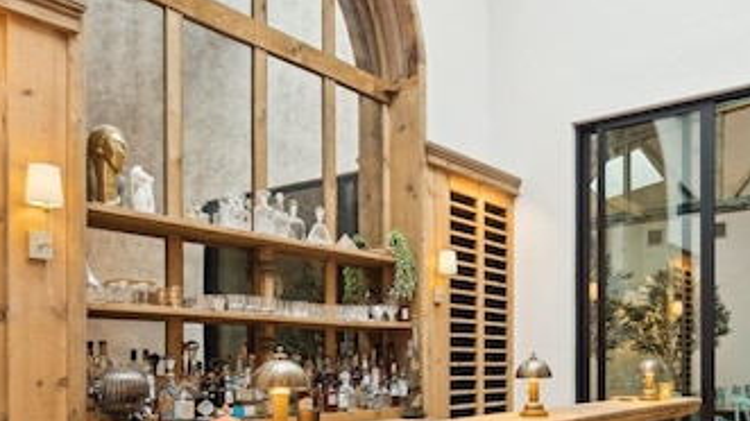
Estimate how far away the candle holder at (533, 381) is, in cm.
349.4
